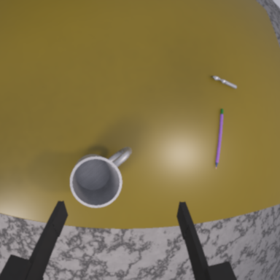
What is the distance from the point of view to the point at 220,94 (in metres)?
0.390

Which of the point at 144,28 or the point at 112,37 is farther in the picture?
the point at 144,28

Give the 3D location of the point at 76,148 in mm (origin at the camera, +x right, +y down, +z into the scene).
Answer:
(-109, 14, 276)

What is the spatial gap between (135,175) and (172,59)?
0.861 feet

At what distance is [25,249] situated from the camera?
794 millimetres

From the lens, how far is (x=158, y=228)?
1.104 metres

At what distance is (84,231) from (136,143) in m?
0.922

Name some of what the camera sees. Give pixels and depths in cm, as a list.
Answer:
- pen (219, 137): 37.2 cm
- mug (97, 178): 28.2 cm

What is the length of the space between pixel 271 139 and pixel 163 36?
48.2cm

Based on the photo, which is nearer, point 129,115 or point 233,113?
point 129,115

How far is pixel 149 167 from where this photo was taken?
31.8 cm

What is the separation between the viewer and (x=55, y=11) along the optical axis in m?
0.267

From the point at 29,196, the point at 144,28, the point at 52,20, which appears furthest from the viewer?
the point at 144,28

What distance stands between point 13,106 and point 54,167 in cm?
13.6

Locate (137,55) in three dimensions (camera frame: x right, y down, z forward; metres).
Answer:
(-0.004, -0.173, 0.322)

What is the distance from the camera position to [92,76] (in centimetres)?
29.1

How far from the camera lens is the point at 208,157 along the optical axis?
366 millimetres

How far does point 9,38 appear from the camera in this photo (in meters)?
0.234
